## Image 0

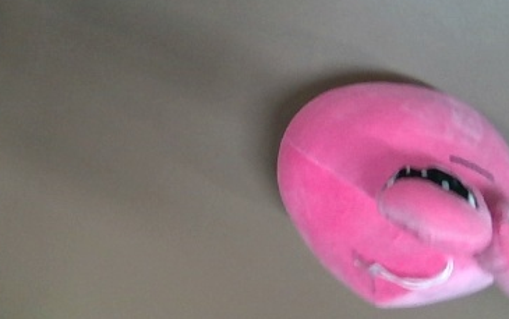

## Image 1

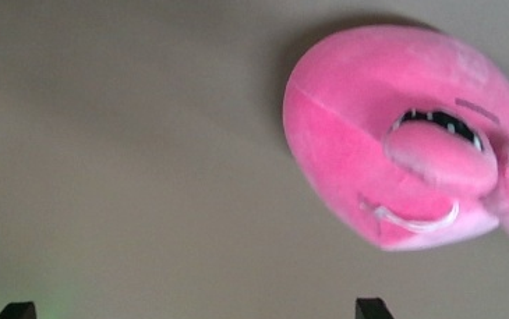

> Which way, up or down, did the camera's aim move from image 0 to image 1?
down
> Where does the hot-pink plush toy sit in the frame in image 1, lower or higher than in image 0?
higher
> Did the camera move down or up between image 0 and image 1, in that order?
down
